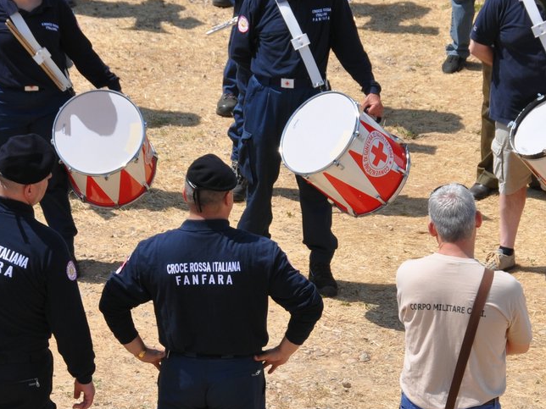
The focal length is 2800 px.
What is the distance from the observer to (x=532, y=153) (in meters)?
16.5

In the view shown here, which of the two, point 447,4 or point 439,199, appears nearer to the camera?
point 439,199

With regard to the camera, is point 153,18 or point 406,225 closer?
point 406,225

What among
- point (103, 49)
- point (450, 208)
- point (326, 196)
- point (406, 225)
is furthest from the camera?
point (103, 49)

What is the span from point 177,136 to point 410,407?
11.6 m

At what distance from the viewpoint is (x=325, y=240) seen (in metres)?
18.1

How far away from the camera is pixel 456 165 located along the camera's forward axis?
22165mm

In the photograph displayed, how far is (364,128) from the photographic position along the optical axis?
16.2m

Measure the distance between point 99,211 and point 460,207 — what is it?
988 centimetres

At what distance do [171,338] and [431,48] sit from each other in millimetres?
14928

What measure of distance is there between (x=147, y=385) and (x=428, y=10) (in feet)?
39.5

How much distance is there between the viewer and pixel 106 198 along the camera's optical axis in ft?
55.6

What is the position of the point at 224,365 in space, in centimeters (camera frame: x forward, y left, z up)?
(1162, 20, -67)

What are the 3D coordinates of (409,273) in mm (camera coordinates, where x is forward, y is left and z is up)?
(11109, -541, -276)

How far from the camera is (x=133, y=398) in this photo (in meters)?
16.1

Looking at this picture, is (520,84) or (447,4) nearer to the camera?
(520,84)

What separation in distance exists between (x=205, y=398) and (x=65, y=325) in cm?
67

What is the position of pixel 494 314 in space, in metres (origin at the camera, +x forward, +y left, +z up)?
(10.93, -0.87, -0.43)

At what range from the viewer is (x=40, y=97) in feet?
57.4

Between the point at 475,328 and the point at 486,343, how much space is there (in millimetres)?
176

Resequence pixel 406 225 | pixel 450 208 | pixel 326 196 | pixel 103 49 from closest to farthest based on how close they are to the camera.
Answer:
pixel 450 208 → pixel 326 196 → pixel 406 225 → pixel 103 49

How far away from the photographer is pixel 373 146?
16250 mm

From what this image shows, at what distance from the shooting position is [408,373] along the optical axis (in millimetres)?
11361
